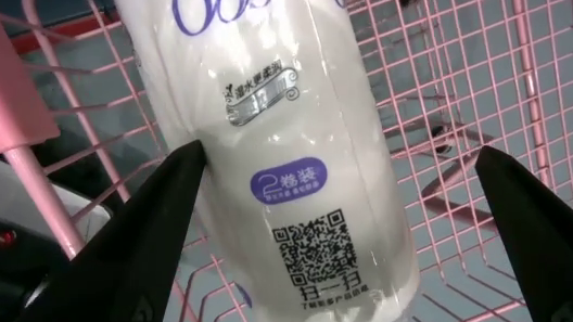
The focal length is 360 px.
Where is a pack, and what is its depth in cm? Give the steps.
Position in the image: (280, 171)
Opposite edges: (207, 166), (375, 108)
Apparent span = sqrt((375 - 207)**2 + (166 - 108)**2) = 178 px
Physical span ~ 6.2 cm
Depth = focal length * physical span / apparent span = 360 * 6.2 / 178 = 12.5 cm
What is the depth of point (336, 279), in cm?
12.9
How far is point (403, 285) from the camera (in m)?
0.14
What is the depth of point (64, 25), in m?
0.67
